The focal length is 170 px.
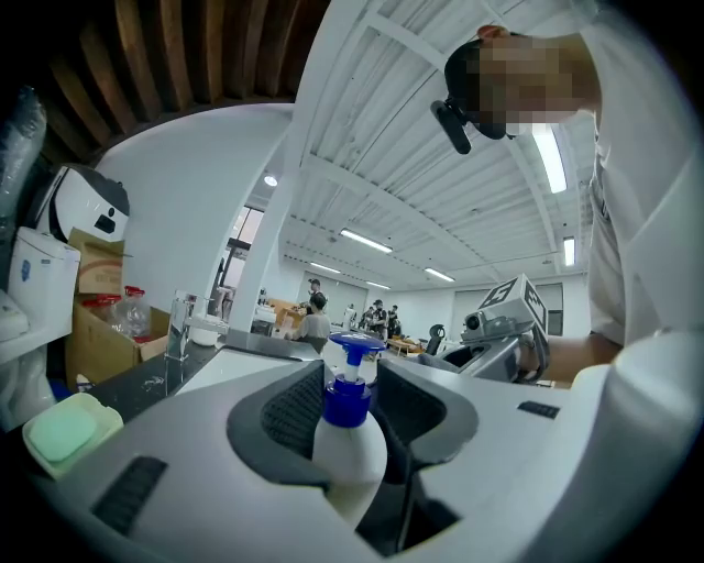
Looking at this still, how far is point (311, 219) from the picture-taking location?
11.586ft

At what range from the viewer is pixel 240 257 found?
19.351 feet

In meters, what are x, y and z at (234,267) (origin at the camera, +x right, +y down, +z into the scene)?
(-4.625, -0.534, 5.794)

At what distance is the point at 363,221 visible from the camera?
3.251 meters

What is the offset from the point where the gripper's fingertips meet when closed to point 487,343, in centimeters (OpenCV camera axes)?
(14.4, 1.7, 3.9)

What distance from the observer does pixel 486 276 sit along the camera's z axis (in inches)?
156.32

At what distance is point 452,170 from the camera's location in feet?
5.364

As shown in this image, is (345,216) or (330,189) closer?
(330,189)

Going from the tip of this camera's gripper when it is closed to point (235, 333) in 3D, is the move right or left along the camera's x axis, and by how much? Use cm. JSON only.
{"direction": "left", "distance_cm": 56.3}

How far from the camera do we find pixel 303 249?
4477 millimetres

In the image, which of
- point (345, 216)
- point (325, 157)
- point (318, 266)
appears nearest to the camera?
point (325, 157)

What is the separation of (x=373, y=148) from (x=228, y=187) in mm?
1611

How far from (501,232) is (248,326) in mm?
4134

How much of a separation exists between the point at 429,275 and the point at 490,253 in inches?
71.89

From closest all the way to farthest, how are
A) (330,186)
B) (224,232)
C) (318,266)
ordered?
(224,232)
(330,186)
(318,266)

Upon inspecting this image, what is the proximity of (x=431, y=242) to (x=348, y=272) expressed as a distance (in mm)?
2309

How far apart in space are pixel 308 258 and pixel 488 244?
4.266 m

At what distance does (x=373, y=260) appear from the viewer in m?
4.664

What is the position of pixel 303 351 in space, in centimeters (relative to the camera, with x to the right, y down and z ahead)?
(-22.8, 33.0, 73.0)

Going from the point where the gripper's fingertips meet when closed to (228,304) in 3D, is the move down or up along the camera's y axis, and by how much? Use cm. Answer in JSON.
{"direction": "down", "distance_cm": 53.9}

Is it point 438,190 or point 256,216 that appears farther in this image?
point 256,216

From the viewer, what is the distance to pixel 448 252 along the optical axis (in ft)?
11.629

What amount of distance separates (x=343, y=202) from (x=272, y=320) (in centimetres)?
227.7

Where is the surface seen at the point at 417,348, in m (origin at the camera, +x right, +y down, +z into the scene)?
(1.590, 1.621, 3.711)

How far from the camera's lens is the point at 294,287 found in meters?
4.590

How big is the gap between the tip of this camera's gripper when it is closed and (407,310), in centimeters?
518.6
